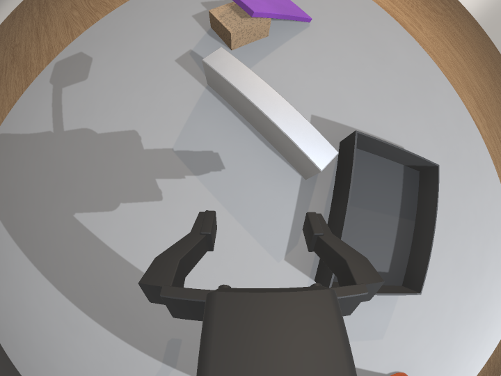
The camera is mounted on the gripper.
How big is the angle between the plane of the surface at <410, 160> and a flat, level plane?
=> 90 deg
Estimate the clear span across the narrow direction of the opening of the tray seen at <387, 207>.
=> 12 centimeters
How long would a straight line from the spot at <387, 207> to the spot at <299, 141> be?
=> 14 centimeters
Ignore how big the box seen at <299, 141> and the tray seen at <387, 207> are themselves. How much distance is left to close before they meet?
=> 2 centimeters
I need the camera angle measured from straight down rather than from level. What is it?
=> 7 deg
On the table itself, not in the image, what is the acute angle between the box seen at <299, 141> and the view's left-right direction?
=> 46 deg
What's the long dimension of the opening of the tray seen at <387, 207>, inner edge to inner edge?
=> 15 centimeters
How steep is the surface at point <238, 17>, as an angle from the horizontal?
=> 0 deg
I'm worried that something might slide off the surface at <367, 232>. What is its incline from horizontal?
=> 0 deg
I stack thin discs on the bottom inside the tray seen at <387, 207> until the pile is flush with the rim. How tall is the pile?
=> 4 centimeters
